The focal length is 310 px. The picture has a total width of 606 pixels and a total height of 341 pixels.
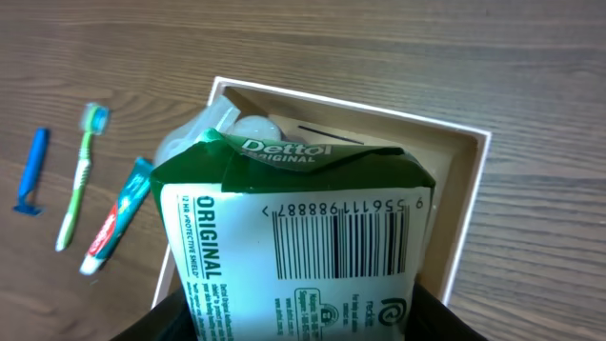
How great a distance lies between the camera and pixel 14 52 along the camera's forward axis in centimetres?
44.2

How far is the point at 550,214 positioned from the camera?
9.86 inches

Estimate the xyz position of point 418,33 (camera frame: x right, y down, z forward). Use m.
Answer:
(0.109, -0.129, 0.290)

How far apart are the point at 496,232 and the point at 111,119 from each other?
1.433 ft

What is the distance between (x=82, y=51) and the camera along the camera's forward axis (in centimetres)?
40.7

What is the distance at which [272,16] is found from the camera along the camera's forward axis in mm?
334

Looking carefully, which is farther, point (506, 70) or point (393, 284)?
point (506, 70)

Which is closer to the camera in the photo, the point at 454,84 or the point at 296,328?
the point at 296,328

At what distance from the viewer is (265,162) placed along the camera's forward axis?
66mm

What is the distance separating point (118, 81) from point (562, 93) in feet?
1.54

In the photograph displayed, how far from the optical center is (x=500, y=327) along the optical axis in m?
0.25

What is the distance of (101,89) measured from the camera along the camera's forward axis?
15.42 inches

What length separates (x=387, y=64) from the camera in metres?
0.30

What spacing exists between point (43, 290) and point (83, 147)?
0.19 m

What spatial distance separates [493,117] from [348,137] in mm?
126

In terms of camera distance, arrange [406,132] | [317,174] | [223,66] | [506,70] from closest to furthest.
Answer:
[317,174] → [406,132] → [506,70] → [223,66]

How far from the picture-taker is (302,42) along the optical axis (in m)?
0.32

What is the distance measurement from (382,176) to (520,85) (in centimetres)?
27.5

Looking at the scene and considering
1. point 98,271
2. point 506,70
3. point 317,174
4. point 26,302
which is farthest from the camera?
point 26,302

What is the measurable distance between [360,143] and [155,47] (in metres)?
0.28

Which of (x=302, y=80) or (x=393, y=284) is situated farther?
(x=302, y=80)

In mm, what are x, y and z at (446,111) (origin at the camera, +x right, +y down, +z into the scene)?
(129, -53, 278)

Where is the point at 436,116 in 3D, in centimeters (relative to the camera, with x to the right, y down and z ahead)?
(12.1, -4.9, 28.0)
